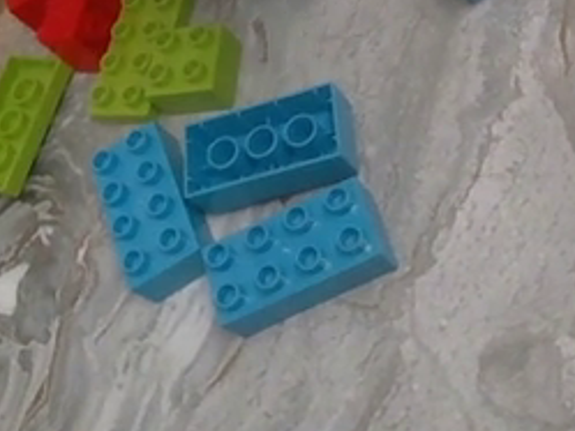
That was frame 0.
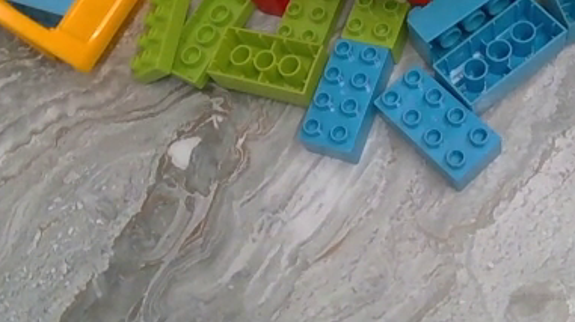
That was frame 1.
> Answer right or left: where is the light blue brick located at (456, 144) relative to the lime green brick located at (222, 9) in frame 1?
right
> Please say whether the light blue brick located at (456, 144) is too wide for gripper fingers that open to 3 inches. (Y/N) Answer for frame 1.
N
